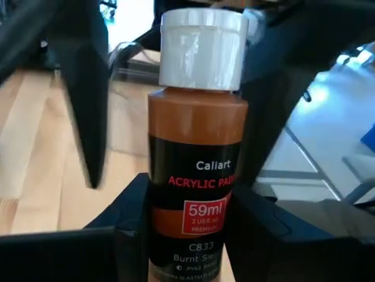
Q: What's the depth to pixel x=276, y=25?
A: 9.3 cm
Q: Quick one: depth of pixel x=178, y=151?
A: 7.5 cm
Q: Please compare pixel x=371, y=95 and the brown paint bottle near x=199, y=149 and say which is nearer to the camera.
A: the brown paint bottle near x=199, y=149
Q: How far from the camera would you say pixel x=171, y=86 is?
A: 7.5 cm
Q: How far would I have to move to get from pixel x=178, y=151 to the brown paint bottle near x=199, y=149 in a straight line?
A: 0.6 cm
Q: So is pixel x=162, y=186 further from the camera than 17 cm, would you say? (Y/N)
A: N
